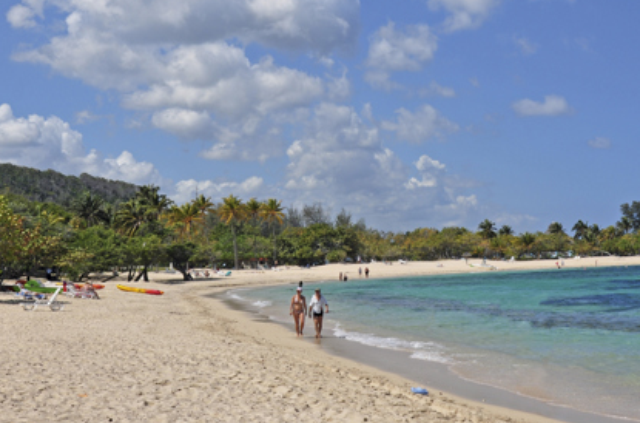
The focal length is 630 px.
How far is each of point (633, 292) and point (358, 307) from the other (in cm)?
2383

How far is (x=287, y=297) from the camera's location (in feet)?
142

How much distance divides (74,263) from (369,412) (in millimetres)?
35842

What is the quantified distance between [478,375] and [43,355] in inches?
331

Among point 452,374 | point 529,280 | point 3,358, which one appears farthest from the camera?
point 529,280

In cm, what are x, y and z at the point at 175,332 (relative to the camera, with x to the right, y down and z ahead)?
(-413, 346, 1872)

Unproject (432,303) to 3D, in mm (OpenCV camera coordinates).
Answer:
(6300, 5099, 35339)

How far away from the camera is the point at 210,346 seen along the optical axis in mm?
15286

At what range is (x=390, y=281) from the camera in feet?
220

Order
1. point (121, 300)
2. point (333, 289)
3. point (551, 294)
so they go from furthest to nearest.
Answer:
point (333, 289) → point (551, 294) → point (121, 300)

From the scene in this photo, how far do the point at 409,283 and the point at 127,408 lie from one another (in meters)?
56.3

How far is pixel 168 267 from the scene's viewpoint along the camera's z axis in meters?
74.7

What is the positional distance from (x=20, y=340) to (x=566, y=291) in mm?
41551

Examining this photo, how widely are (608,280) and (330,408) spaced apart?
6399cm

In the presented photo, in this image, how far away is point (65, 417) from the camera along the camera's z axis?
740 cm

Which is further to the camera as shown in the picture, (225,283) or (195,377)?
(225,283)

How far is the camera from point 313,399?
9.21 metres

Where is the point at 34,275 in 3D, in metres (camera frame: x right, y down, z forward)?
(-18.22, 4.06, 42.07)

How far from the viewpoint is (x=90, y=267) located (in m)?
48.9

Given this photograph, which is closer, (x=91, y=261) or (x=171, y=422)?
(x=171, y=422)

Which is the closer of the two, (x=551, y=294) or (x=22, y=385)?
(x=22, y=385)

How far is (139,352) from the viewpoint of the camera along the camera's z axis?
13.3 m

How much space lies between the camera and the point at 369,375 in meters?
12.3
